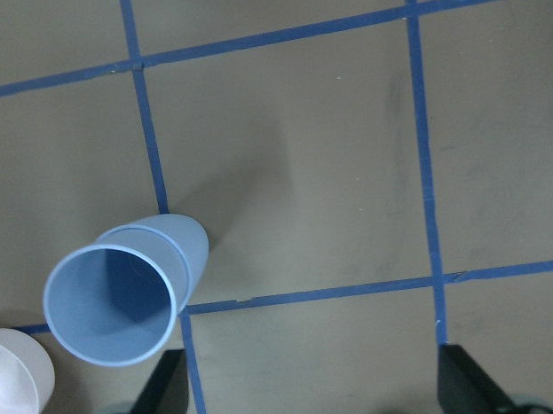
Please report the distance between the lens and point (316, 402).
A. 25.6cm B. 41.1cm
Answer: B
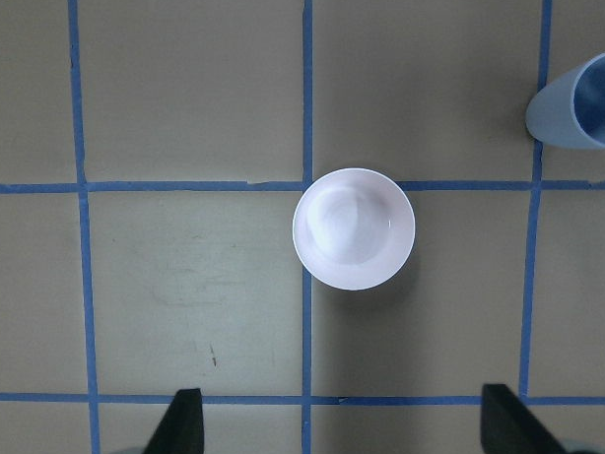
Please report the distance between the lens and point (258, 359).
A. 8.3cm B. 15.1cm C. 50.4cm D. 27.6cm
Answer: C
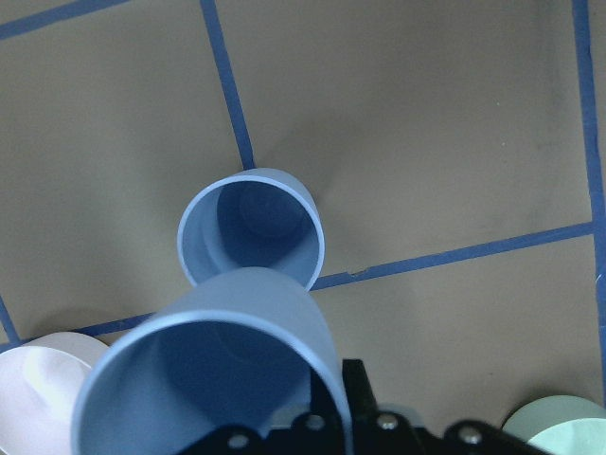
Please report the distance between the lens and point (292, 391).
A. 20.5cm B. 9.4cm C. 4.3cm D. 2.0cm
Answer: A
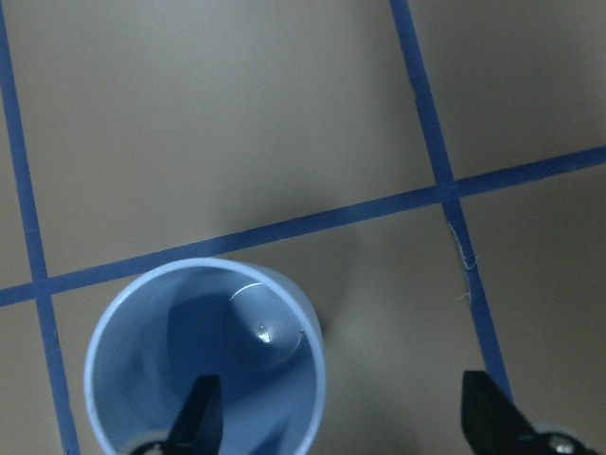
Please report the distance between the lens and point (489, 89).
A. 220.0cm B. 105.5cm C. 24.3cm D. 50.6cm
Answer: C
